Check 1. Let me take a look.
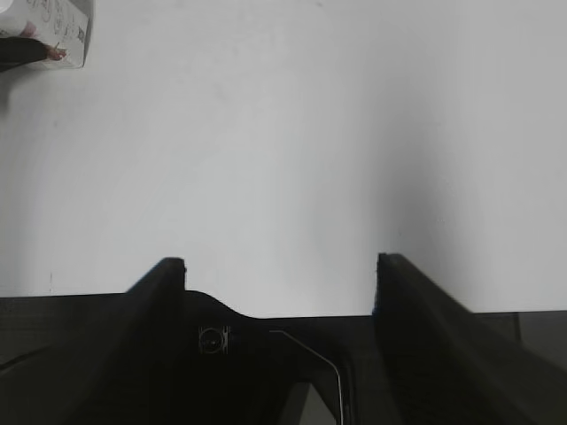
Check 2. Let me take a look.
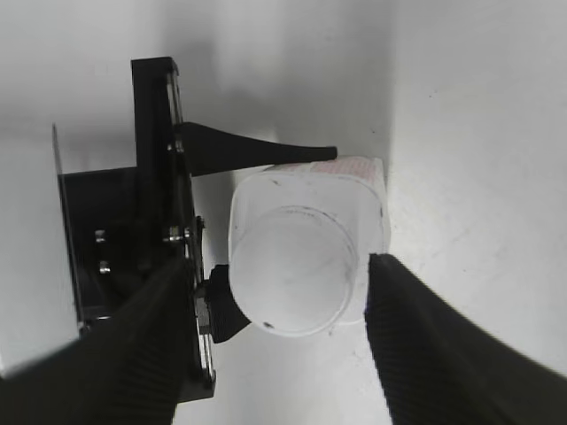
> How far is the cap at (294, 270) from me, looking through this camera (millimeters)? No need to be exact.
122
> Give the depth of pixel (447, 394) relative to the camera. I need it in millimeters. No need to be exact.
70
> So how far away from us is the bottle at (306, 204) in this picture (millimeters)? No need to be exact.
139
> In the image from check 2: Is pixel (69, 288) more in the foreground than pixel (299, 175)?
Yes
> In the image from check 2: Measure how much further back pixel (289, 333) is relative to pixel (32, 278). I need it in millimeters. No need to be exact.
25
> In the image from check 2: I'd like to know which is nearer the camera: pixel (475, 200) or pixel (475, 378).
pixel (475, 378)
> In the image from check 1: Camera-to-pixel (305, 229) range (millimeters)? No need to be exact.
352
